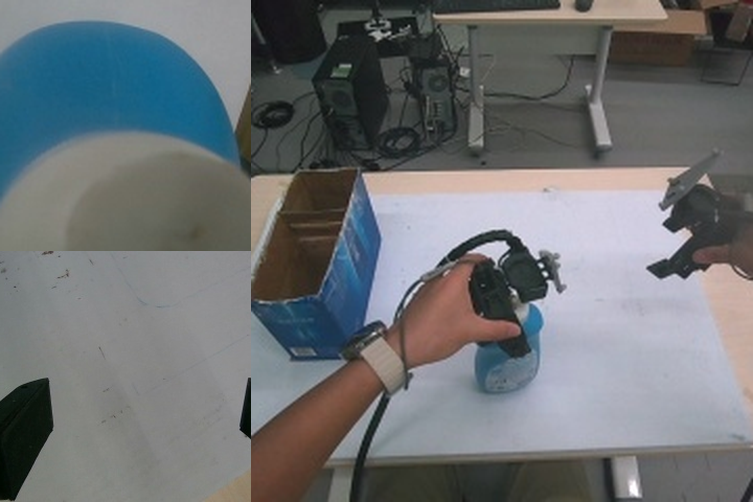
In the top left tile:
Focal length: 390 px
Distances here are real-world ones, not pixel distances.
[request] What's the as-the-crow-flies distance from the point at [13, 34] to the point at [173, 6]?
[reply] Around 9.9 cm, point to point.
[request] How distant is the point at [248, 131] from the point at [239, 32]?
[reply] They're about 15.8 cm apart.
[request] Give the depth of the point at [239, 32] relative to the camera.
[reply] About 26.0 cm.
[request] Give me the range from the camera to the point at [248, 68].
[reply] I'd estimate 26.2 cm.
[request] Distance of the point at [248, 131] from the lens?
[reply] The depth is 39.8 cm.
